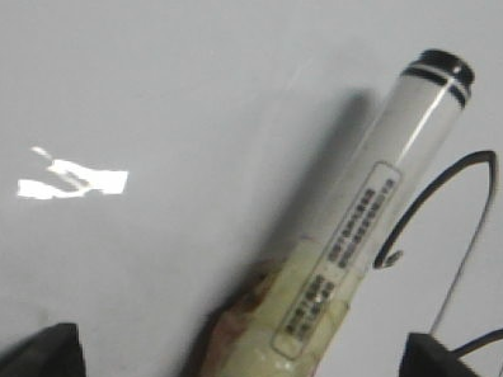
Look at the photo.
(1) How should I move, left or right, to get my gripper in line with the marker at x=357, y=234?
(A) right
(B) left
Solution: (A) right
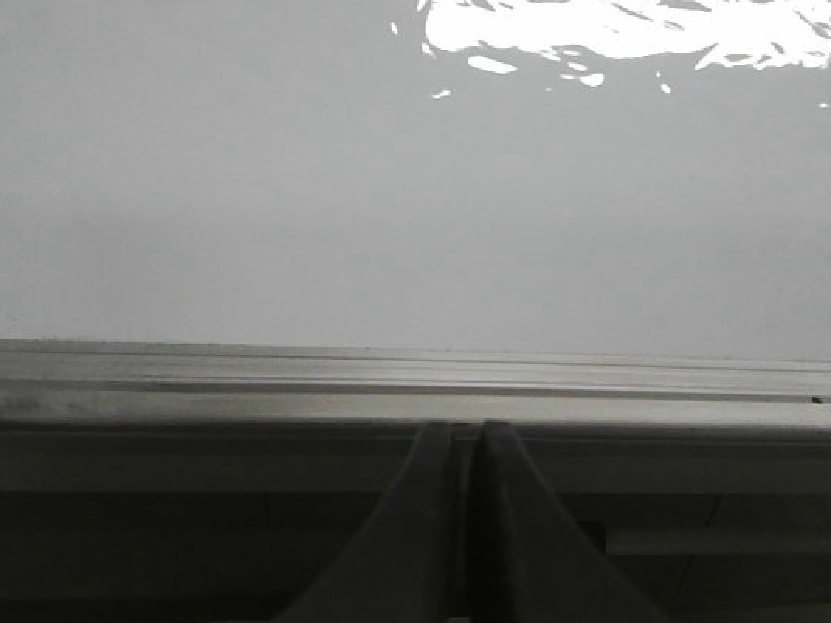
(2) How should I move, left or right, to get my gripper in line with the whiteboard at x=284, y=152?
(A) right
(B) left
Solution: (B) left
